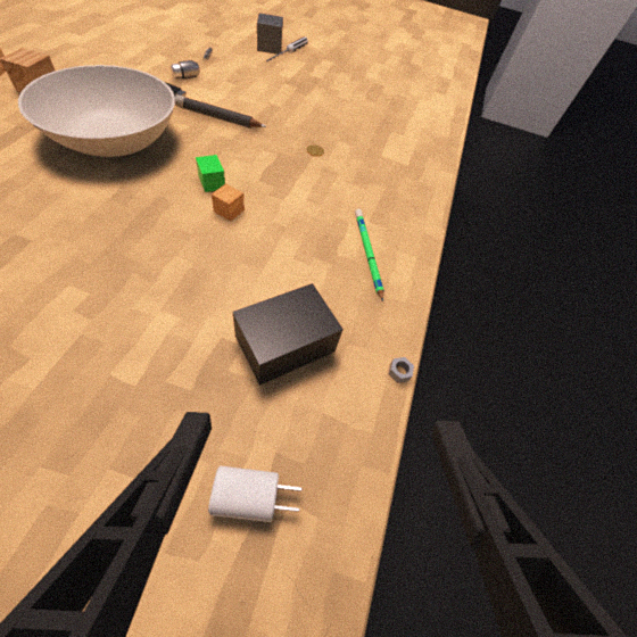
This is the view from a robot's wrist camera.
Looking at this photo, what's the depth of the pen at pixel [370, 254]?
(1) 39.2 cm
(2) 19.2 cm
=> 1
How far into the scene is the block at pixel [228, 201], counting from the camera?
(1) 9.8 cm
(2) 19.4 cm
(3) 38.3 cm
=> 3
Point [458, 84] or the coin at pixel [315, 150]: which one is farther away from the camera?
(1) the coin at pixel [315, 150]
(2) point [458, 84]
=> 2
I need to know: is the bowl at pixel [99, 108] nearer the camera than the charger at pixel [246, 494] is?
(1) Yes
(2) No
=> 2
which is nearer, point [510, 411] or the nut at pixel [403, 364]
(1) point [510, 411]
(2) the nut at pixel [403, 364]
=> 2
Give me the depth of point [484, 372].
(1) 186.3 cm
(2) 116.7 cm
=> 2
